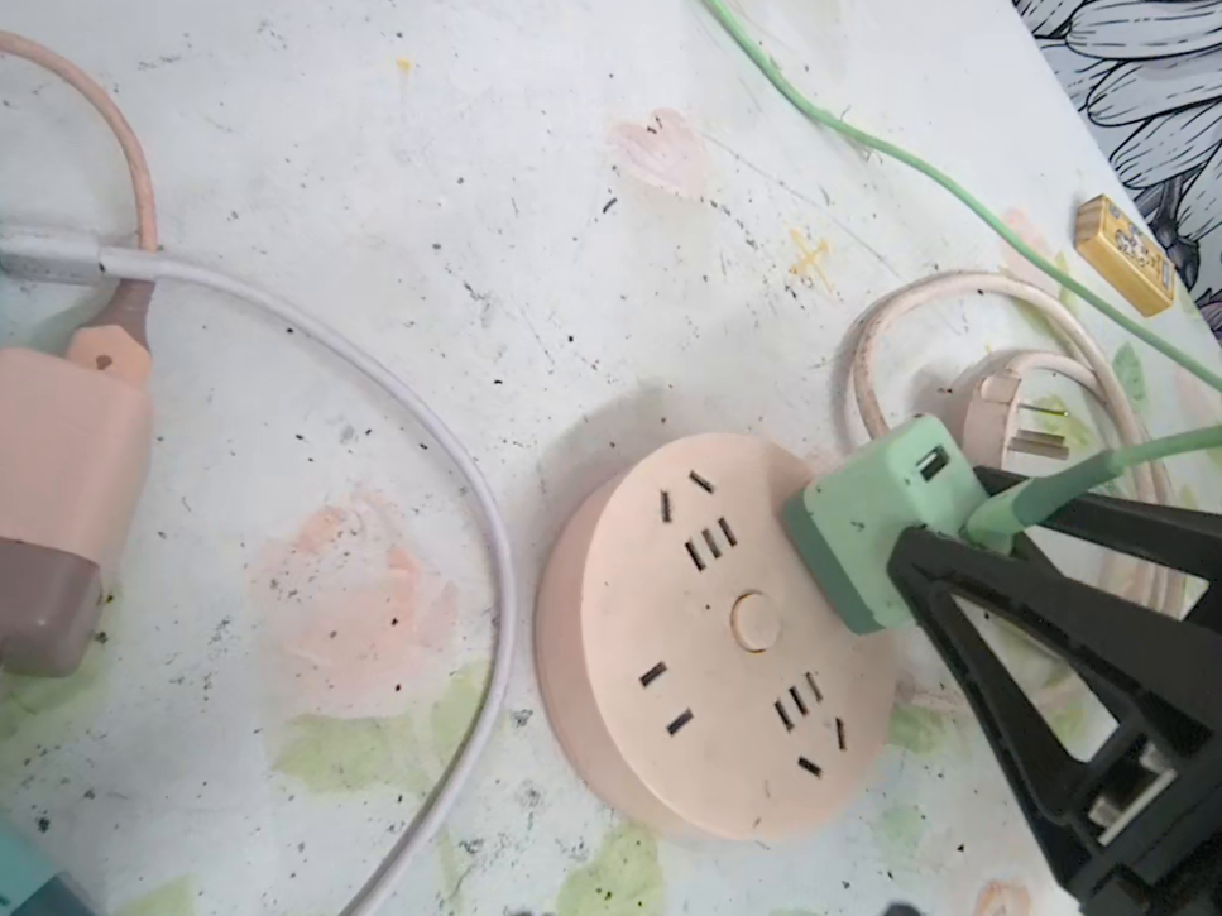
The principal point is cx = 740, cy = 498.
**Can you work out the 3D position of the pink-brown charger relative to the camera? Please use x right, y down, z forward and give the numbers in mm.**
(-114, 7, 139)

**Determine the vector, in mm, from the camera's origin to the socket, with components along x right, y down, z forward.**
(0, 42, 216)

